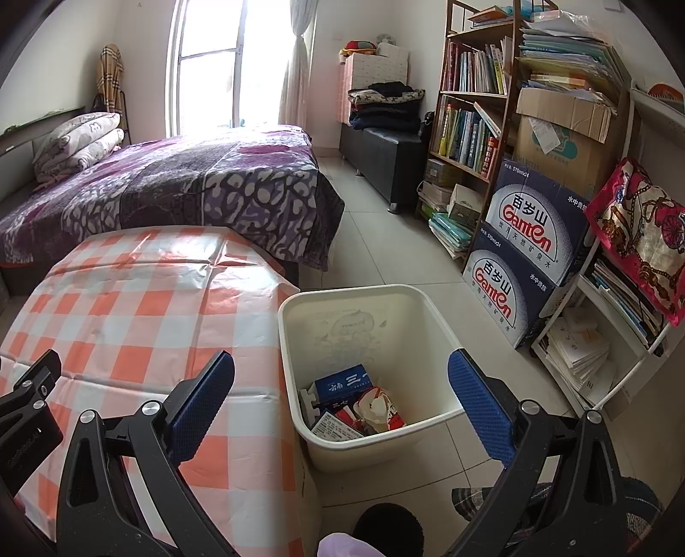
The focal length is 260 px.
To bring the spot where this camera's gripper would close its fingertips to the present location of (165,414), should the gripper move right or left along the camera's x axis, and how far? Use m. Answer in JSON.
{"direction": "left", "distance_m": 0.056}

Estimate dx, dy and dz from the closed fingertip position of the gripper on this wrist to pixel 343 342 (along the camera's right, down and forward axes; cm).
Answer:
(0.0, 7.2, 32.0)

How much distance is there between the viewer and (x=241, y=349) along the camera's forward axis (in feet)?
0.941

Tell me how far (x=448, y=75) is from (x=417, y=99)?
2.580ft

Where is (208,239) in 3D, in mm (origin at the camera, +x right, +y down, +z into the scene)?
(-274, -83, 484)

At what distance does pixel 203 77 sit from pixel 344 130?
1586 mm

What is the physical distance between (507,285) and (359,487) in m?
0.668

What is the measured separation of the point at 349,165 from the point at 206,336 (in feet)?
7.034

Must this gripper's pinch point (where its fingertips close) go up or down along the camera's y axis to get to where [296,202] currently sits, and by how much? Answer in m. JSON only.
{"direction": "up", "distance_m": 0.214}

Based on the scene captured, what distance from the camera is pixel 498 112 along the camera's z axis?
70.7 cm

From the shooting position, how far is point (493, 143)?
2.278 feet

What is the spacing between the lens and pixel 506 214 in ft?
2.238

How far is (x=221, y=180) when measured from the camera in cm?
55.2

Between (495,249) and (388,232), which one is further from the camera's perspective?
(388,232)

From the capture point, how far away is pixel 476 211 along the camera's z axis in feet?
2.821

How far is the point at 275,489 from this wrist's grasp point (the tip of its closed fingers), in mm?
163

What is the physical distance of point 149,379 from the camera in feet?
0.750

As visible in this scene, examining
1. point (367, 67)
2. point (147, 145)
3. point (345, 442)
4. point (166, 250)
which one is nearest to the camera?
point (345, 442)

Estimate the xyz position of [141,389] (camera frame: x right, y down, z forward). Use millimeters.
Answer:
(-229, 125, 216)

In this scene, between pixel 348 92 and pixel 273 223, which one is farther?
pixel 348 92

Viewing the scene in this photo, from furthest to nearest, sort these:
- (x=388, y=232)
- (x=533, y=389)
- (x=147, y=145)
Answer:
(x=147, y=145) > (x=388, y=232) > (x=533, y=389)

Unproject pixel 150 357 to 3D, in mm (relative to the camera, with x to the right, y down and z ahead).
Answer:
(-238, 96, 252)

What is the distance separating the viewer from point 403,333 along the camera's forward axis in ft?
1.453

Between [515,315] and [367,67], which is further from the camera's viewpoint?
[367,67]

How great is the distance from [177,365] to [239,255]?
0.252m

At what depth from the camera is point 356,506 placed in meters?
0.336

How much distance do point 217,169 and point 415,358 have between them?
0.626 m
